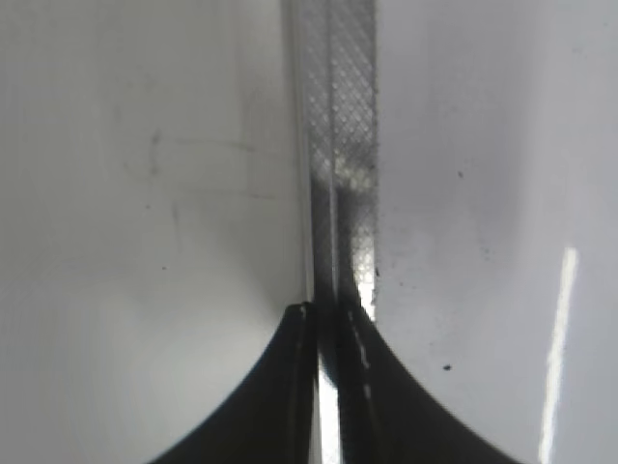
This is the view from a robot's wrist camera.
Distance from the spot at pixel 301,66 to the spot at pixel 493,81?
A) 3.6 inches
B) 1.7 inches
B

Distance from the spot at pixel 159,194 to the spot at pixel 271,209?
A) 1.0 inches
B) 1.9 inches
A

Distance from the spot at pixel 318,74 to the spot at pixel 26,43?
A) 2.4 inches
B) 13.4 inches
C) 7.5 inches
D) 4.2 inches
A

Quick one: depth of the spot at pixel 159,194?
A) 9.6 inches
B) 6.5 inches
C) 14.3 inches
D) 4.4 inches
D

How much distance separates the camera from the spot at pixel 26,43?
A) 2.6 inches
B) 3.9 inches
C) 5.9 inches
D) 8.9 inches
B

Judge whether the spot at pixel 318,74 lies more than 8 inches away from the camera.
A) No
B) Yes
A

Estimate the distance from the camera to the spot at pixel 493,81.
A) 4.3 inches
B) 7.3 inches
A

